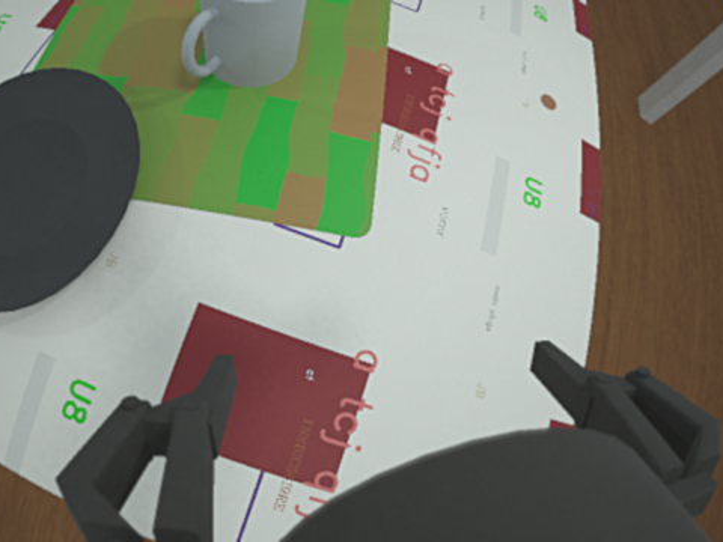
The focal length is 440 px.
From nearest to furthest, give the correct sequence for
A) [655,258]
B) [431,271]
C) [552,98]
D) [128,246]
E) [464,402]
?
1. [128,246]
2. [464,402]
3. [431,271]
4. [552,98]
5. [655,258]

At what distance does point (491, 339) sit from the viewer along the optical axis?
35.7cm

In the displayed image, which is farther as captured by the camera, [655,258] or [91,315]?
[655,258]

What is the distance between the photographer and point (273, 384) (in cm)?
30.6

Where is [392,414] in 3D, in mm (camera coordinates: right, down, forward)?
(24, 108, 321)

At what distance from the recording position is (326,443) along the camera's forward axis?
30.4 centimetres

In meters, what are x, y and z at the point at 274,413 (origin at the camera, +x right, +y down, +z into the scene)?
(-0.061, 0.102, 0.301)

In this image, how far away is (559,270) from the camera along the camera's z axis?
1.289ft

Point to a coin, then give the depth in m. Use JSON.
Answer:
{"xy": [549, 101], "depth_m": 0.452}

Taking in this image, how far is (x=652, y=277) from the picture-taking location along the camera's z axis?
4.846 feet

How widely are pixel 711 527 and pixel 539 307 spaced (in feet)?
6.489

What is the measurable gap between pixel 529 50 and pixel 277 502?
1.798ft

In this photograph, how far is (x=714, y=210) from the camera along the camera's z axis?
5.689ft

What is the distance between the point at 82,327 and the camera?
0.281 meters

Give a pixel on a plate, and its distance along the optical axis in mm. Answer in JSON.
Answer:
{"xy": [26, 188], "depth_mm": 291}

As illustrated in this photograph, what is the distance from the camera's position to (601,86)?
1.717 m

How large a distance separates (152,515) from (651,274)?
70.00 inches

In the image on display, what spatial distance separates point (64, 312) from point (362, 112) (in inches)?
12.06

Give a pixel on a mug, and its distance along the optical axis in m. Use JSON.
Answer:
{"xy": [246, 39], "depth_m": 0.309}
